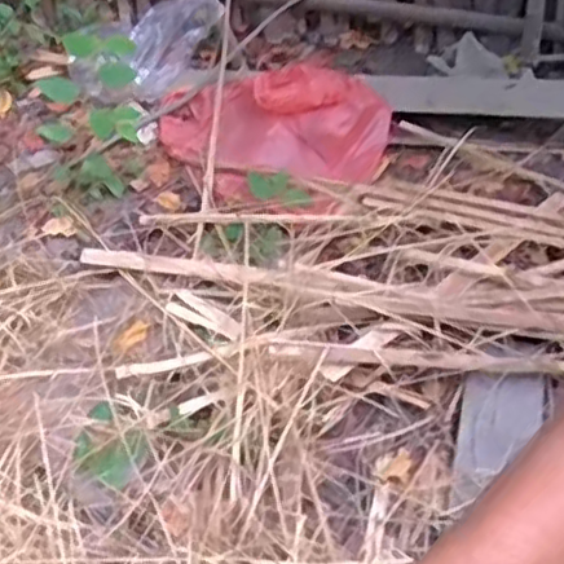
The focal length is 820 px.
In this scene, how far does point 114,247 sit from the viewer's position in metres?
1.214

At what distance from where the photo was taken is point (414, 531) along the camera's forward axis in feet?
2.990

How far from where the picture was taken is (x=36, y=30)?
1.559 meters

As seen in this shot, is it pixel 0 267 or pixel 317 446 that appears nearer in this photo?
pixel 317 446

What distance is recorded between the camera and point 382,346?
1035 millimetres

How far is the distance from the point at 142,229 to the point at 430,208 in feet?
1.426

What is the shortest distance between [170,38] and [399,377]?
844mm

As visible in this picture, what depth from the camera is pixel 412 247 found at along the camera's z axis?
3.831ft

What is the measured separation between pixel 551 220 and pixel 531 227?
0.036 meters

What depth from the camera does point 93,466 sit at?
91.3cm

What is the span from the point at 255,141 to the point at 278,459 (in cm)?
58.0

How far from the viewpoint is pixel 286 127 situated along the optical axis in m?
1.353

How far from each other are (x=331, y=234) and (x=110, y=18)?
28.74 inches

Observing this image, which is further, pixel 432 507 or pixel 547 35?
pixel 547 35

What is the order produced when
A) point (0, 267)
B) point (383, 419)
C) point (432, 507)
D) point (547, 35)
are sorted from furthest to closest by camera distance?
point (547, 35), point (0, 267), point (383, 419), point (432, 507)

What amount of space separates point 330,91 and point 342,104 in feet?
0.098

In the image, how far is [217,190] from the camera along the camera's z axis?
131.4cm

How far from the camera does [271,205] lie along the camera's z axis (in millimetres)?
1289

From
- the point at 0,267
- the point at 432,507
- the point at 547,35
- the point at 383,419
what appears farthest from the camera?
the point at 547,35

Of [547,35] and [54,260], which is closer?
[54,260]

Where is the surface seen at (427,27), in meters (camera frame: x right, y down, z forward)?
(0.273, -0.477, 1.539)

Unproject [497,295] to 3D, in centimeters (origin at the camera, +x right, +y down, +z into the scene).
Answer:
(28.7, 1.7, 112.6)

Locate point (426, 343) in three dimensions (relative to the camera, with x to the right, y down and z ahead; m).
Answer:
(0.180, 0.076, 1.055)
